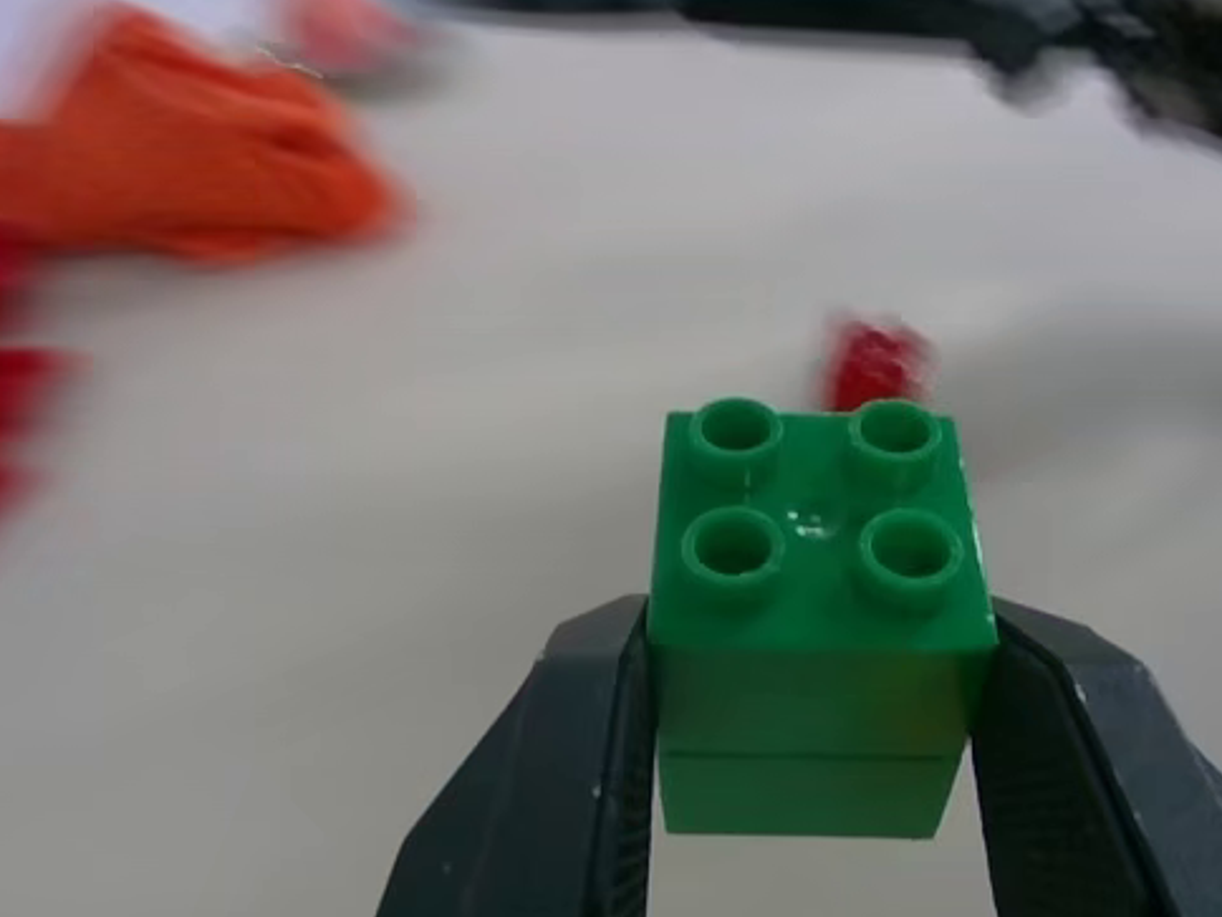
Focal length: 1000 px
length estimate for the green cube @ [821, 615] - 47 millimeters
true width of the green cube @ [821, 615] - 31 millimeters
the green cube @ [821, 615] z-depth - 91 millimeters
